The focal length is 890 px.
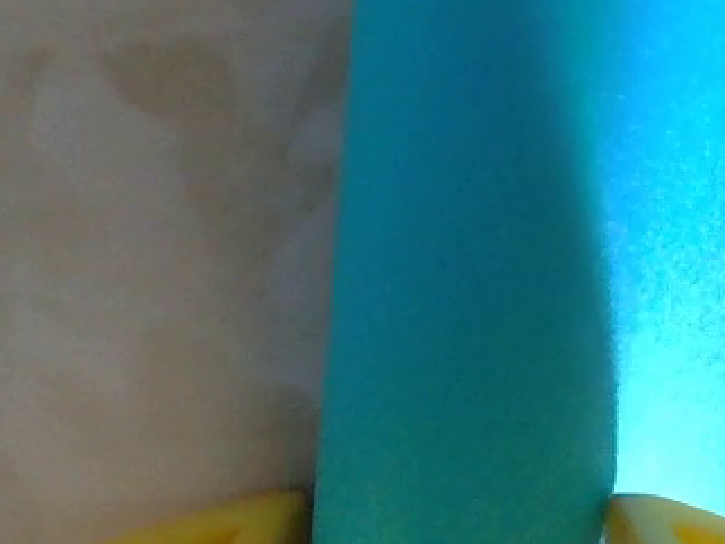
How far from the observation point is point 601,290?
85 mm

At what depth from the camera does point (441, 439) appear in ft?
0.284

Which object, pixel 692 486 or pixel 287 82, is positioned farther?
pixel 692 486

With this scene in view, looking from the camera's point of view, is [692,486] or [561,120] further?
[692,486]

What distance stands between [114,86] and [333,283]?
0.083 ft

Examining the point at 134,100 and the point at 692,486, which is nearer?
the point at 134,100

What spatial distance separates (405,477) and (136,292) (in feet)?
0.101

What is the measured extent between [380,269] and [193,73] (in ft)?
0.077

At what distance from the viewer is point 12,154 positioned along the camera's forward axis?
0.075m

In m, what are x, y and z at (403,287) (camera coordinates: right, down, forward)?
(0.004, 0.001, 0.081)

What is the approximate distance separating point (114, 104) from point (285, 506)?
4.0 centimetres

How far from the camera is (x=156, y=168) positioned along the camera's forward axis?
0.253 ft

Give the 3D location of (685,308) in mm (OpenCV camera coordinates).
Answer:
(33, 4, 89)

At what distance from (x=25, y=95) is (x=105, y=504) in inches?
1.58

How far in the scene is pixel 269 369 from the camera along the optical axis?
0.087m

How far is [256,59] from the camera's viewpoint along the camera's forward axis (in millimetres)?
75

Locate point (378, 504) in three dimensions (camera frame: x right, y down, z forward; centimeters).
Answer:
(0.2, 2.3, 8.8)

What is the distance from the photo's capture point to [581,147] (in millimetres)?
79

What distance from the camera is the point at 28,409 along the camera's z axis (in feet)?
0.277

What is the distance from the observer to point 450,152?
0.077m
